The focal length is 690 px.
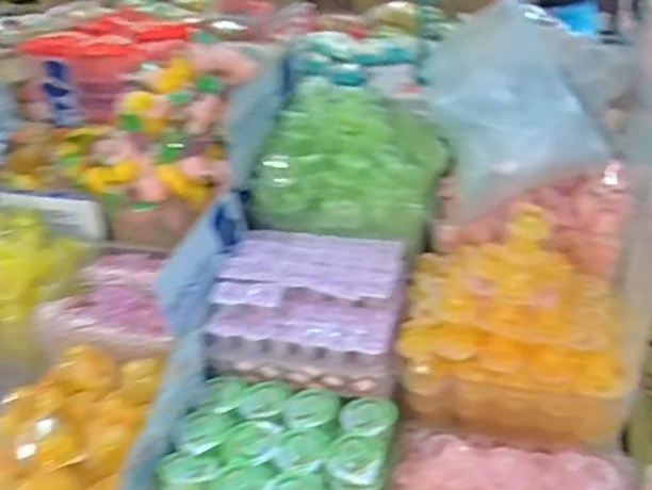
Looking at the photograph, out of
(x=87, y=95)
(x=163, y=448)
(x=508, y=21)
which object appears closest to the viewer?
(x=163, y=448)

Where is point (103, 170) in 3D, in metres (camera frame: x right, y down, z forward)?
(-0.392, -0.131, 1.219)

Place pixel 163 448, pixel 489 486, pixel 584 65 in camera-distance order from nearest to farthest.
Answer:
pixel 489 486 → pixel 163 448 → pixel 584 65

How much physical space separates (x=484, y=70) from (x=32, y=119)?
0.953 meters

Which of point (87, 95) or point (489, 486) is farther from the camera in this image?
point (87, 95)

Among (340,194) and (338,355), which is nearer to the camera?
(338,355)

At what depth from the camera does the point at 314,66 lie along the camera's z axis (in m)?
1.237

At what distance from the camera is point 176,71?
124.6cm

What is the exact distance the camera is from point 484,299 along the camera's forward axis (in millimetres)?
917

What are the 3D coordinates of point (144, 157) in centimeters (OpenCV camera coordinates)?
(-30.5, -14.7, 115.8)

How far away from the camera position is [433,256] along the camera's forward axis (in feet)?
3.593

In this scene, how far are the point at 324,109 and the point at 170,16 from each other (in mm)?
489

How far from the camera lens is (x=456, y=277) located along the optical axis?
3.119ft

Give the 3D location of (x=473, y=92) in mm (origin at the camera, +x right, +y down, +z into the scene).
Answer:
(234, -242, 1093)

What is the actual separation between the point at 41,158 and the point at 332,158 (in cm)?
61.5

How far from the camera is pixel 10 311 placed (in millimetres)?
1138

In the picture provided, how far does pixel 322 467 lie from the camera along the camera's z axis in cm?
85.8

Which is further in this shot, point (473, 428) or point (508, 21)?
point (508, 21)

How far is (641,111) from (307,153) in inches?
22.10

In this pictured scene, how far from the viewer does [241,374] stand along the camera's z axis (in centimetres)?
99.4

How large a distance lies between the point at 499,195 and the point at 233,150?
0.426 meters

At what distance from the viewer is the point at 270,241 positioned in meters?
1.112

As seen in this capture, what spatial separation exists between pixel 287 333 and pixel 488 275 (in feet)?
0.963
